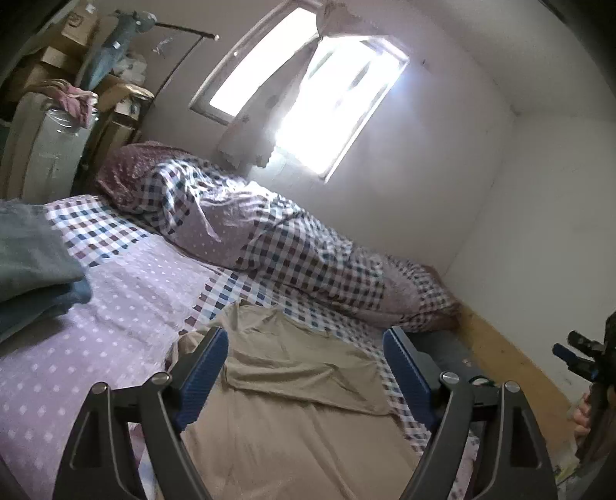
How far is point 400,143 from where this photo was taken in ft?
4.134

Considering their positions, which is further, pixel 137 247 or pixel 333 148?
pixel 333 148

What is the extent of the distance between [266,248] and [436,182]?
1280 mm

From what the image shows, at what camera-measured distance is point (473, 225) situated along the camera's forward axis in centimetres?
151.9

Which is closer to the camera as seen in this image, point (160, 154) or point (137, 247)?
point (137, 247)

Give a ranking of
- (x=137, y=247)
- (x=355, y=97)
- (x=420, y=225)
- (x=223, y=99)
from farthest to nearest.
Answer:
(x=420, y=225) → (x=355, y=97) → (x=223, y=99) → (x=137, y=247)

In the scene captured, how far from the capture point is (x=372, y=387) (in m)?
0.581

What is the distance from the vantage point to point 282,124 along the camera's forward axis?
3.586 ft

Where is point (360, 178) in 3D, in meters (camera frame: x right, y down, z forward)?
(0.336, -0.524, 1.312)

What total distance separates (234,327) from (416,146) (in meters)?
1.491

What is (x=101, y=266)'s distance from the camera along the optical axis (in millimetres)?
370

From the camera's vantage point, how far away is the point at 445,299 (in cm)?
113.0

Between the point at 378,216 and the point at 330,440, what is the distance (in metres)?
1.297

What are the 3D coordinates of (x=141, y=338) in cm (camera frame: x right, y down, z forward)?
(-27.3, 12.1, 31.9)

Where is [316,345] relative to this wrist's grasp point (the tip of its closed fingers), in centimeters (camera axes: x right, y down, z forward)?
(3.7, 18.8, 51.5)

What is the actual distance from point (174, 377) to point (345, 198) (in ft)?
4.512

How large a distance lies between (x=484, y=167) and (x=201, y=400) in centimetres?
215.4

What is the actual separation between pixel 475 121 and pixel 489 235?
36.42 inches

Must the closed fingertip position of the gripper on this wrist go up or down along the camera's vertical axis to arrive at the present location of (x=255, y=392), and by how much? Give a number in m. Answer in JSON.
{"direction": "down", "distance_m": 0.187}

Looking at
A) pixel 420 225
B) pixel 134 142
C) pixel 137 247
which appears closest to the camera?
pixel 137 247

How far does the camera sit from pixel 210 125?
1.091 metres

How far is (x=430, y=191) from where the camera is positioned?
1.386 metres

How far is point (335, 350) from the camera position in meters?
0.674

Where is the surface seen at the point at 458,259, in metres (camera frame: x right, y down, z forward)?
(1.193, -0.055, 1.549)

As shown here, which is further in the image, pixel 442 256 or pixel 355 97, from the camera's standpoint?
pixel 442 256

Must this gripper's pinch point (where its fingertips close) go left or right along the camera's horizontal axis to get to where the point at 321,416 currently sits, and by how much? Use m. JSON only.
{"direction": "right", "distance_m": 0.035}

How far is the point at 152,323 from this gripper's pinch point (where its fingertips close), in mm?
374
